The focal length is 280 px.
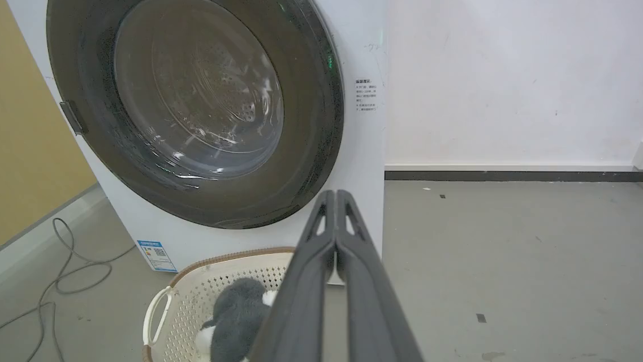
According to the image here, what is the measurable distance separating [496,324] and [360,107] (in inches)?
20.82

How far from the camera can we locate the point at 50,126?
95.6cm

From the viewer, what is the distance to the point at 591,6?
2.209 ft

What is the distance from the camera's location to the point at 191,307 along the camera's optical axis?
1.887 ft

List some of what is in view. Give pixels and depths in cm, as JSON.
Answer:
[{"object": "door", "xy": [196, 99], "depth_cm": 51.6}]

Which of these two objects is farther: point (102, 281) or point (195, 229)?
point (102, 281)

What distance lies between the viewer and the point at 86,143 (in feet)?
1.667

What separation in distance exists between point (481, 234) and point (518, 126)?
384 mm

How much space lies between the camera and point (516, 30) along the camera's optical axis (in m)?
0.733

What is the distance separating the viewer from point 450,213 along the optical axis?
0.860 metres

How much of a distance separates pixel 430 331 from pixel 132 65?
0.753 metres

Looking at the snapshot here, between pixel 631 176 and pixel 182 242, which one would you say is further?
pixel 631 176

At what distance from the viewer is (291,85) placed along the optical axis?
1.282 feet

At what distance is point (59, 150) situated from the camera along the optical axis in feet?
3.231

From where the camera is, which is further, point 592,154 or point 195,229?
point 592,154

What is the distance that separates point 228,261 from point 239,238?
52 mm

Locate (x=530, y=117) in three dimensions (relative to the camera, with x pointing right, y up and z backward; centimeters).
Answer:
(65.9, 20.0, -84.3)

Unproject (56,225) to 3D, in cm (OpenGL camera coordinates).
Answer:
(-95.6, -16.1, -99.1)
